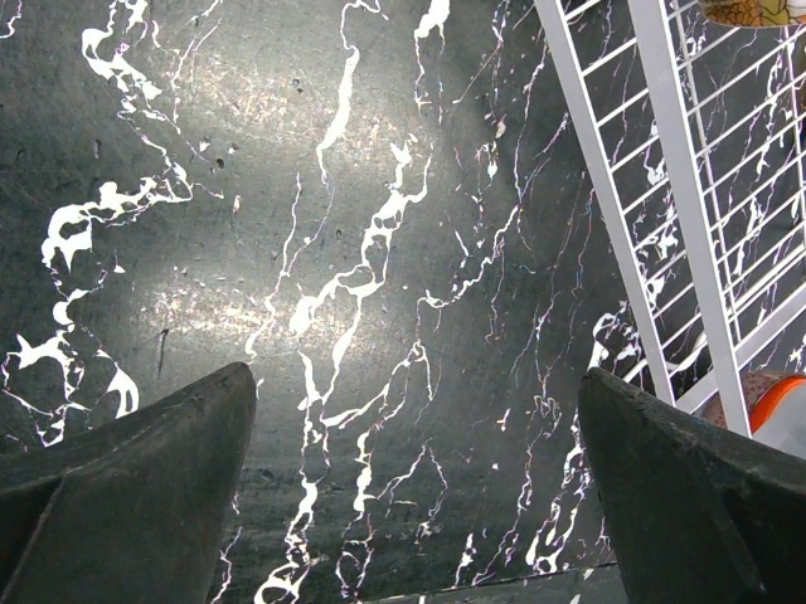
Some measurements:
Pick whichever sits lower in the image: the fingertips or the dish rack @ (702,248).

the fingertips

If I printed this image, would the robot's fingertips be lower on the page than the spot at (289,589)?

no

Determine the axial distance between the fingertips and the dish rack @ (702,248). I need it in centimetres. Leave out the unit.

9.6

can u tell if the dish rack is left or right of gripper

right

